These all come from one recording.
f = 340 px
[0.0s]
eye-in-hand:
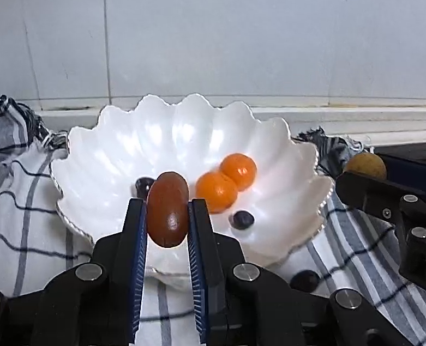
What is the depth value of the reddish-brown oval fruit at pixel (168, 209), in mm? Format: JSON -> {"value_mm": 119}
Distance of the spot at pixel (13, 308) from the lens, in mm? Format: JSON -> {"value_mm": 65}
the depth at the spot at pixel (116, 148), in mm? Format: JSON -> {"value_mm": 394}
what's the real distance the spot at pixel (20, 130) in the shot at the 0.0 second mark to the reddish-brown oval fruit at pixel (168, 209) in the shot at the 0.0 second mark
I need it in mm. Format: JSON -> {"value_mm": 364}
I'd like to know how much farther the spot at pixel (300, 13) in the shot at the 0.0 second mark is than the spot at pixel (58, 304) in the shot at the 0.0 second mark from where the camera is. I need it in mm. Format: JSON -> {"value_mm": 353}
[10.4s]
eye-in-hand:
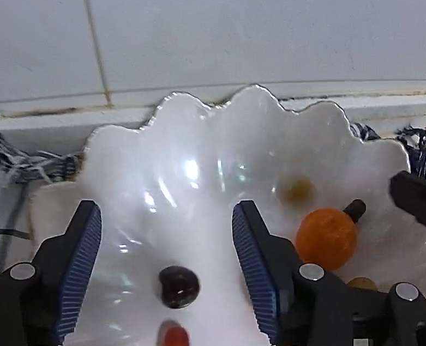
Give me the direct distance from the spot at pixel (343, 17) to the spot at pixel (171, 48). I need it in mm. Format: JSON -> {"value_mm": 139}
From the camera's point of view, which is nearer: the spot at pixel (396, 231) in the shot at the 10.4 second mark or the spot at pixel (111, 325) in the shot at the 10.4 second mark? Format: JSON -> {"value": "spot at pixel (111, 325) in the shot at the 10.4 second mark"}
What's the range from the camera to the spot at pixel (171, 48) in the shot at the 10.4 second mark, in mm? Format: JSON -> {"value_mm": 235}
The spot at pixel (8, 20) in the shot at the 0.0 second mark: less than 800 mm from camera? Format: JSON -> {"value": true}
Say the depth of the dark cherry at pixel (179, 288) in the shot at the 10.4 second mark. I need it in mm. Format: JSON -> {"value_mm": 206}
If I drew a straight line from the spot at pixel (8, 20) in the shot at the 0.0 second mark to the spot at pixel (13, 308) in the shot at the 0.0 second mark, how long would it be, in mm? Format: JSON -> {"value_mm": 421}
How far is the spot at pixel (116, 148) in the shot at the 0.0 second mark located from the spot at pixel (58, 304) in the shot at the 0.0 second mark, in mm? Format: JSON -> {"value_mm": 345}
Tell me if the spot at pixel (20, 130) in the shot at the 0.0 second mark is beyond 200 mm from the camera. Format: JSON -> {"value": true}
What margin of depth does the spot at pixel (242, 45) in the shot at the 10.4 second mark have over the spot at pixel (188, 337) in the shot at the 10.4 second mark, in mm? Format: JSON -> {"value_mm": 39}
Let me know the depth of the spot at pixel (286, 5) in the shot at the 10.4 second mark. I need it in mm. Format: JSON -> {"value_mm": 216}
